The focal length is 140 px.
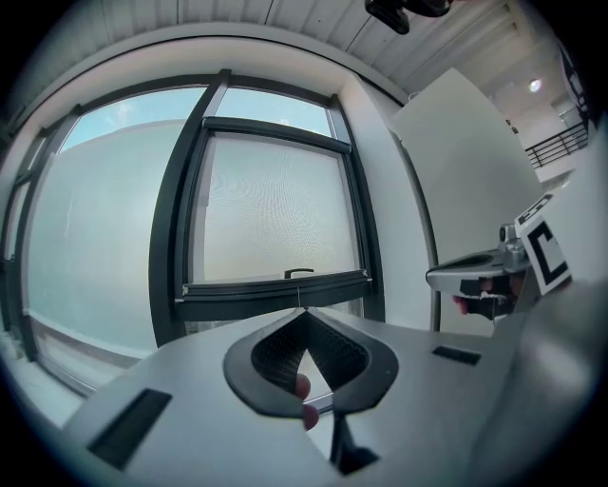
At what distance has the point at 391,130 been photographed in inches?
21.41

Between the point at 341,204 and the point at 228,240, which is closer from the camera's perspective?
the point at 228,240

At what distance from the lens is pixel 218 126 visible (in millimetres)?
502

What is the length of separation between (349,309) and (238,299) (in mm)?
500

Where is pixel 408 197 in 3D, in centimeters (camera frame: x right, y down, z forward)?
(42.5, -18.0, 49.7)

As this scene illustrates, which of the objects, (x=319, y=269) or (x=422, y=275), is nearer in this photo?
(x=422, y=275)

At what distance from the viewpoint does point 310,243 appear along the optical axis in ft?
2.06

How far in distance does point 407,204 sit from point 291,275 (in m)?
0.56

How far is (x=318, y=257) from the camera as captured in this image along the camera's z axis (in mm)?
638

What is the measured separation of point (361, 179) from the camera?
691 mm

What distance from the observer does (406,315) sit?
1.491 ft

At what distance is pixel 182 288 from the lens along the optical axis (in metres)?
0.39

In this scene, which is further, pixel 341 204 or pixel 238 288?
pixel 341 204

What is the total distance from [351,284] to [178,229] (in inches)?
28.93

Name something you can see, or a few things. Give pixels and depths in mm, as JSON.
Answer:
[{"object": "handle", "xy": [288, 273], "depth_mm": 576}]

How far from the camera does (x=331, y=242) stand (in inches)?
26.35

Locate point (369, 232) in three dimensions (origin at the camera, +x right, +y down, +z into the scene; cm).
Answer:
(31.1, -4.3, 64.9)

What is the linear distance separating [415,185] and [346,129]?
1.938ft
